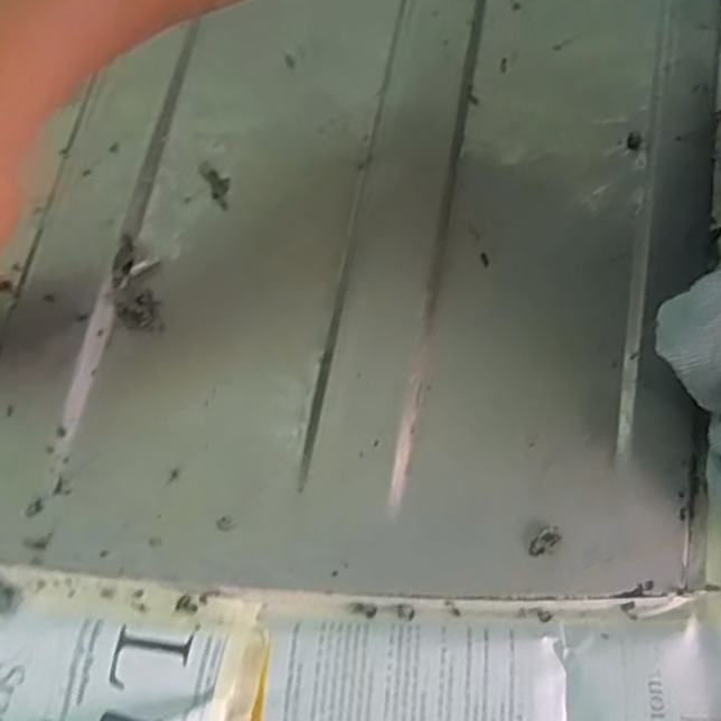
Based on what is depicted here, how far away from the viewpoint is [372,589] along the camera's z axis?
1.026ft

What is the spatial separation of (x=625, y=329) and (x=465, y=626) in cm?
16.8

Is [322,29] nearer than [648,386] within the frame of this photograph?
No

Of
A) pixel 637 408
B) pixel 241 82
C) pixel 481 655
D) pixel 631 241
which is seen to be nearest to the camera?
pixel 481 655

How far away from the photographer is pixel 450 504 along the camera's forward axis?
1.062ft

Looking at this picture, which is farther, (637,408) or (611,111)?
(611,111)

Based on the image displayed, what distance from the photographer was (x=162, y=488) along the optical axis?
1.110ft

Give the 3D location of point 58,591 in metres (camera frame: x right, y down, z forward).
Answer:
(-0.131, 0.104, 0.327)

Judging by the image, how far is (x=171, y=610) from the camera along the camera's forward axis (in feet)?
1.047

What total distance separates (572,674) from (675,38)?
0.363 meters

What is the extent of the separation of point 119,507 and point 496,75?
0.306m

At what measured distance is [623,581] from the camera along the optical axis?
0.305m

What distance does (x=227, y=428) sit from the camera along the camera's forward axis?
1.135 ft

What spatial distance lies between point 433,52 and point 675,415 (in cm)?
24.6

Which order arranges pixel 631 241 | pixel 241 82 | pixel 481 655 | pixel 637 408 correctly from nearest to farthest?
pixel 481 655 → pixel 637 408 → pixel 631 241 → pixel 241 82

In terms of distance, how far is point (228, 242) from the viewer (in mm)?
385

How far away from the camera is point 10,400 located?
1.173 feet

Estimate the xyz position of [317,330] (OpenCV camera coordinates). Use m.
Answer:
(-0.020, -0.014, 0.362)

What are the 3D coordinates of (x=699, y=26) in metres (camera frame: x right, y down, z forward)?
(0.204, -0.200, 0.418)

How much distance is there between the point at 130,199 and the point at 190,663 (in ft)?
0.763

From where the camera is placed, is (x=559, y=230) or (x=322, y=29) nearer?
(x=559, y=230)

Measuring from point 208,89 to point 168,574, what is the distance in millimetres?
260

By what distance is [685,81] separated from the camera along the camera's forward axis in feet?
1.314
